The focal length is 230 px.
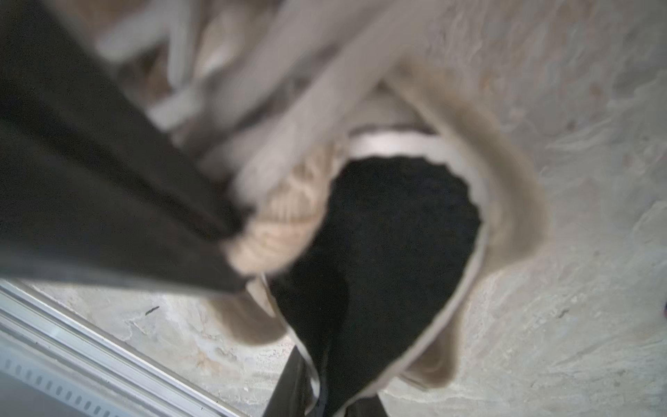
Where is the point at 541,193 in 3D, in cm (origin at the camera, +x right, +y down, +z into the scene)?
(13.8, -1.6, 14.8)

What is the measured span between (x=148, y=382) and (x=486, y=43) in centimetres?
38.8

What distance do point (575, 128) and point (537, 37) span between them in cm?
5.4

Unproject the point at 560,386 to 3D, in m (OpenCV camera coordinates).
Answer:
(0.211, 0.136, 0.206)

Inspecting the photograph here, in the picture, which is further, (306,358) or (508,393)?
(508,393)

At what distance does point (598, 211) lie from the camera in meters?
0.152

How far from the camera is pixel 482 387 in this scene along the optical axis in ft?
0.703

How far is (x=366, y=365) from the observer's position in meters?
0.073

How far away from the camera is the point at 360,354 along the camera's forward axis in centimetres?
7.6

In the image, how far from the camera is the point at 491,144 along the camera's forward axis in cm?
14.1

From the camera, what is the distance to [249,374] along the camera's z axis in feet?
0.760

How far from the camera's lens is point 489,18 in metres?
0.122

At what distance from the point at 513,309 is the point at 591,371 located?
0.319 ft

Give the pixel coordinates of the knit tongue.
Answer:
(281, 216)

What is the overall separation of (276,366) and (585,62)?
296 millimetres

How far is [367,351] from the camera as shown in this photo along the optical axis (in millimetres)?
77

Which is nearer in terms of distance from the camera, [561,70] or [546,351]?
[561,70]
